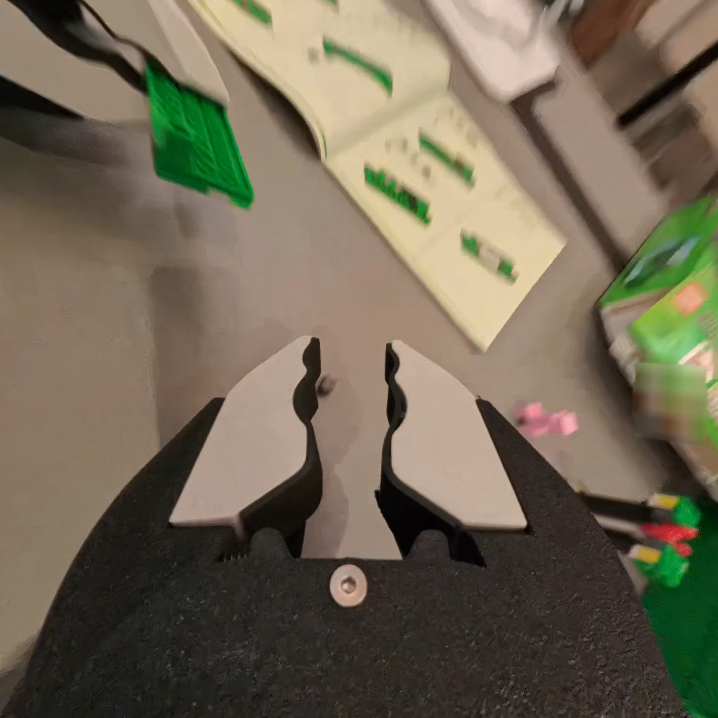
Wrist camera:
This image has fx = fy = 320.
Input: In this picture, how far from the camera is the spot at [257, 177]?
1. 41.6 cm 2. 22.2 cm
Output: 2.
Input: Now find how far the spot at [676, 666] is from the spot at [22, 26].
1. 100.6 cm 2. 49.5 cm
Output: 2.
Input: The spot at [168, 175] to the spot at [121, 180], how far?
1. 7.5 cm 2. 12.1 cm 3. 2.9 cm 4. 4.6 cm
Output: 2.
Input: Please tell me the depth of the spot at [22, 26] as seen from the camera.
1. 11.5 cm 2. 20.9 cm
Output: 1.
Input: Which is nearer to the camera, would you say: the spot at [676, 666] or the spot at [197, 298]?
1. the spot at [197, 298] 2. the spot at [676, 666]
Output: 1.
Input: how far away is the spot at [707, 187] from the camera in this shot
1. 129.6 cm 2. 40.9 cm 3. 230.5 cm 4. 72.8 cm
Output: 3.
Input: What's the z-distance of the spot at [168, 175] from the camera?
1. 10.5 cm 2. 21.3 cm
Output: 1.
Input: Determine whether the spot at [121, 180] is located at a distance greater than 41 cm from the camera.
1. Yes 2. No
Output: 2.
